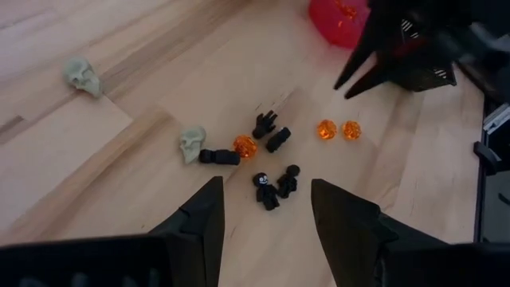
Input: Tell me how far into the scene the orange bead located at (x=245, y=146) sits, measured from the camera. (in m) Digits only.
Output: 0.239
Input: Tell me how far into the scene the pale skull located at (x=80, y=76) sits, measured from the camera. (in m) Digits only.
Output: 0.191
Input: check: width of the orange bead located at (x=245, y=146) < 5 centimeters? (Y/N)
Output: Y
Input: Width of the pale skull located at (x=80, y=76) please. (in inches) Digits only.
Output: 0.7
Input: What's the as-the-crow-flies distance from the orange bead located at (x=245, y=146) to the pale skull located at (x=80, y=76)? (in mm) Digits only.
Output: 140
